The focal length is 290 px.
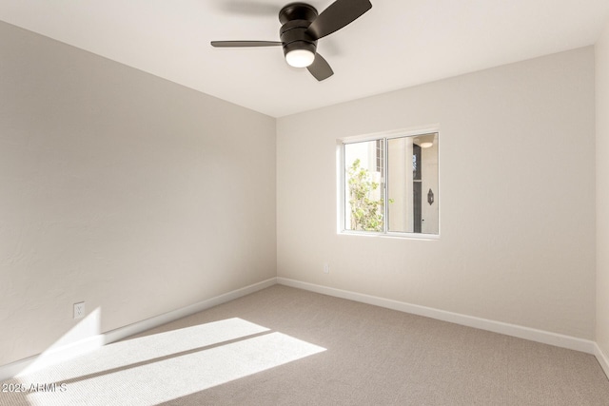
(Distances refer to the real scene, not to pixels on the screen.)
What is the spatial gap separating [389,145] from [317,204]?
4.01 feet

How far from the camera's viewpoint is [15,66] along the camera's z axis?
2.08m

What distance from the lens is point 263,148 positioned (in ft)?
13.6

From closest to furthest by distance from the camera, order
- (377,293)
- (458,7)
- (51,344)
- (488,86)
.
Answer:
(458,7), (51,344), (488,86), (377,293)

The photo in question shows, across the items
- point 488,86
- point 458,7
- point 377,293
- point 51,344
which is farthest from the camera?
point 377,293

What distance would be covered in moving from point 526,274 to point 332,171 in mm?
2296

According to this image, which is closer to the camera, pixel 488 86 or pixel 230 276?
pixel 488 86

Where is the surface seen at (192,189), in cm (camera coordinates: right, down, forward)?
(-127, -15, 325)

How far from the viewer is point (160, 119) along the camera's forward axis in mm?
2963

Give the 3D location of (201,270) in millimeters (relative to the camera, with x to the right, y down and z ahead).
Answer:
(-1194, 781, 3316)

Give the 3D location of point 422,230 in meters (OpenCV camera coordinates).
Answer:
(1.38, 0.32, 3.37)

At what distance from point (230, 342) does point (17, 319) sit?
5.09 feet

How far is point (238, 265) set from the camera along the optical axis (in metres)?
3.77

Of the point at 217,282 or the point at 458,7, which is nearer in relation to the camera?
the point at 458,7

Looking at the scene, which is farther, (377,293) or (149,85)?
(377,293)

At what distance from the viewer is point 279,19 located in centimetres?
196

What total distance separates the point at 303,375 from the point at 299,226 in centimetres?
226

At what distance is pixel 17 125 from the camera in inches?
82.5

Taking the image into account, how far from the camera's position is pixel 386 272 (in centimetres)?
337

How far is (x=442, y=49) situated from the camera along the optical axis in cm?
240

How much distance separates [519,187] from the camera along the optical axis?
2602 millimetres

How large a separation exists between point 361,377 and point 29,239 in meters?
2.64

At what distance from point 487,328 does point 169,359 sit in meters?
2.86
